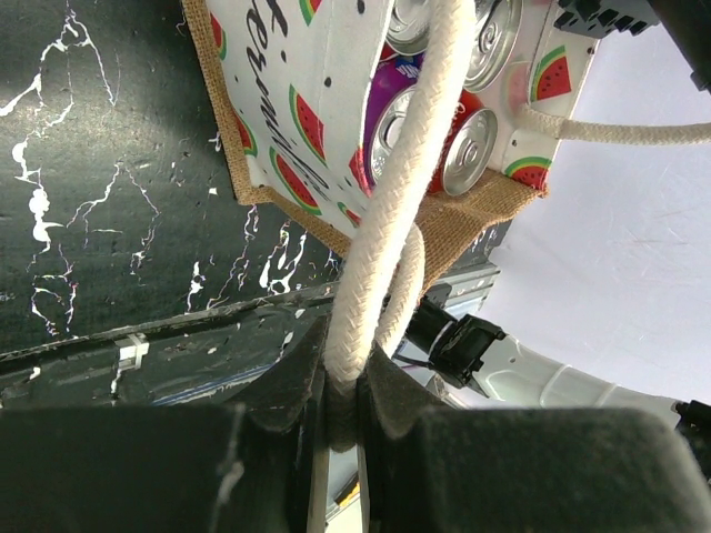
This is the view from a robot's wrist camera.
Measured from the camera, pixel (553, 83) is 24 centimetres away.
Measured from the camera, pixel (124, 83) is 21 centimetres away.
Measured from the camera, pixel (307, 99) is 16 centimetres away.
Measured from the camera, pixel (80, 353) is 27 centimetres away.
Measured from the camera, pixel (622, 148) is 67 centimetres away.
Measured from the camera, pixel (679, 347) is 65 centimetres away.
